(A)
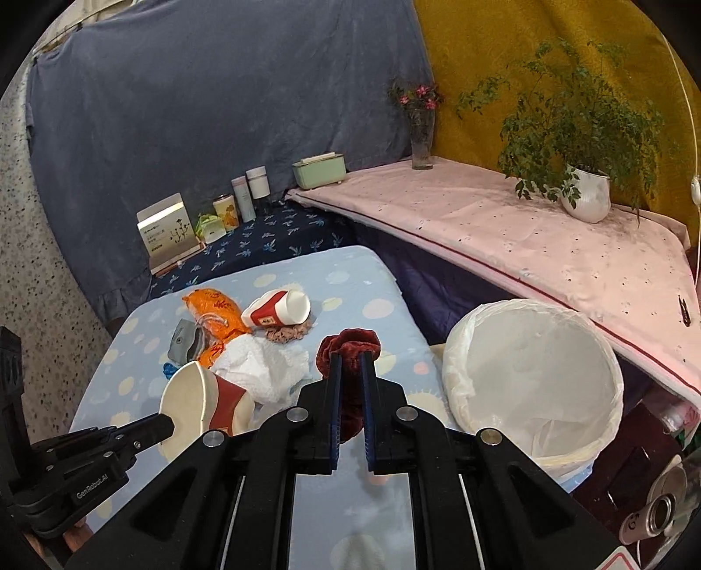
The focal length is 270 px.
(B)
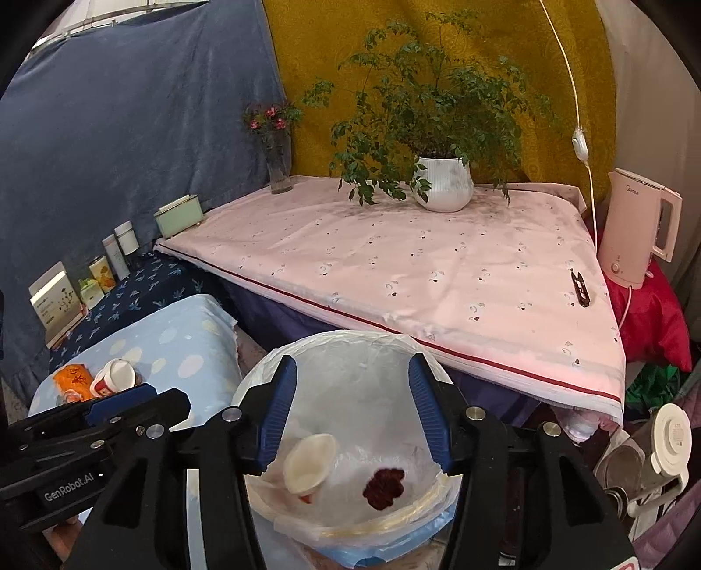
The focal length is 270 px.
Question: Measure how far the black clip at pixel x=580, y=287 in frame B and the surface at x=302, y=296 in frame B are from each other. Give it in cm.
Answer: 45.8 cm

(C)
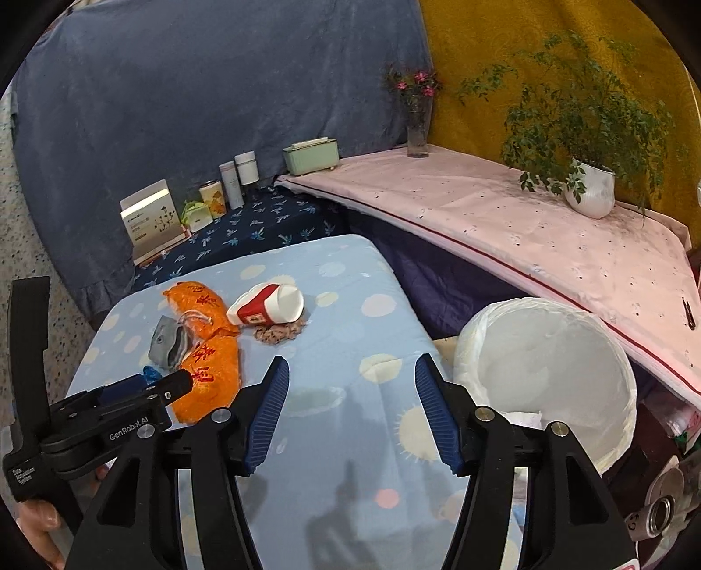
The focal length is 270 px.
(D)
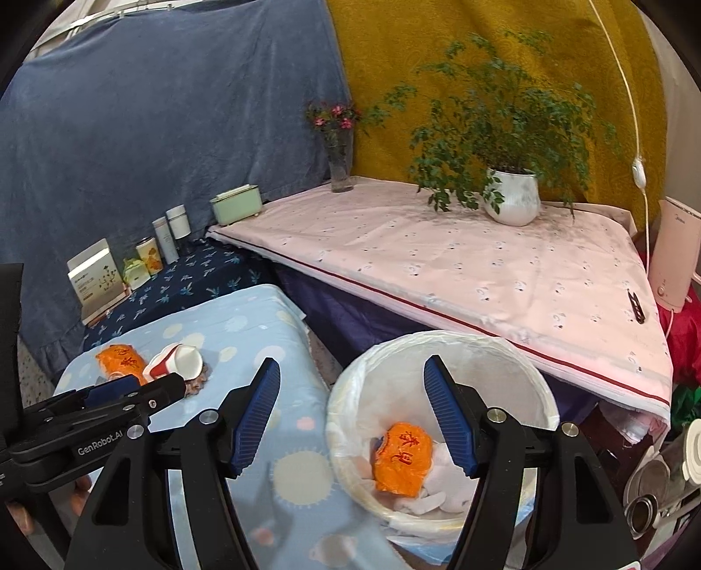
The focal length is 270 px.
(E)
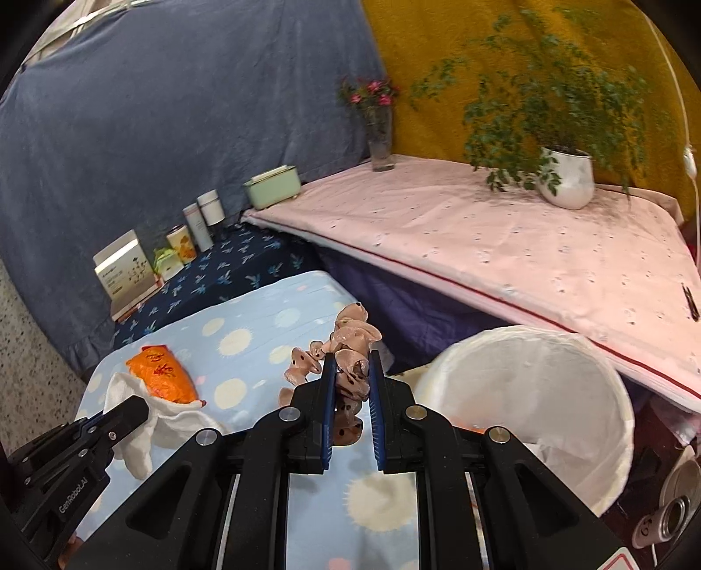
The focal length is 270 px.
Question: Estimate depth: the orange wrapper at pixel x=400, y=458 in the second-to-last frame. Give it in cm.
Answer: 33.3 cm

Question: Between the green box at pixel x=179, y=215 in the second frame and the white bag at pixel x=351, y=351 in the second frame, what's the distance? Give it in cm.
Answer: 89.3 cm

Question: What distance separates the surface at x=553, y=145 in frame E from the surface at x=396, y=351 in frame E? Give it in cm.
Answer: 77.3 cm

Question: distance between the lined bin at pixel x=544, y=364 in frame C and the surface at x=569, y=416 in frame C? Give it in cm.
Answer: 10.4 cm

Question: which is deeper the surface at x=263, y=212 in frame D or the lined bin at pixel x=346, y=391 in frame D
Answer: The surface at x=263, y=212 in frame D

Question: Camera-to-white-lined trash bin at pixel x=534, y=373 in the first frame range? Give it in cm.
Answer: 37.8 cm

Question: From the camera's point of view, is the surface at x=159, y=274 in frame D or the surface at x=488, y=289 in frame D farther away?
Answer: The surface at x=159, y=274 in frame D

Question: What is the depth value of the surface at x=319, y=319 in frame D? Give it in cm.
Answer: 90.9 cm

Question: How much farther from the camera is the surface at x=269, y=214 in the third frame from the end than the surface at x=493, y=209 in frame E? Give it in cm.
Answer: 32.1 cm

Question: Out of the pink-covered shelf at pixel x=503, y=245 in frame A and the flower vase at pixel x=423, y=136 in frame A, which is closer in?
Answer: The pink-covered shelf

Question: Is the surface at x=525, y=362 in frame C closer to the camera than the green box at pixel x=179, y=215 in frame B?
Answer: Yes

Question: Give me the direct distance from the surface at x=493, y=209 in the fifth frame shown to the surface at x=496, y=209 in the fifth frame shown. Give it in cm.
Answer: 0.6 cm

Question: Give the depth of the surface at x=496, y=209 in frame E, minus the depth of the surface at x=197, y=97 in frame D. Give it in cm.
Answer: -21.0 cm

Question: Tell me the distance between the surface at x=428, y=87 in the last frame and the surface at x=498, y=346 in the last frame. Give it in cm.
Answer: 50.8 cm

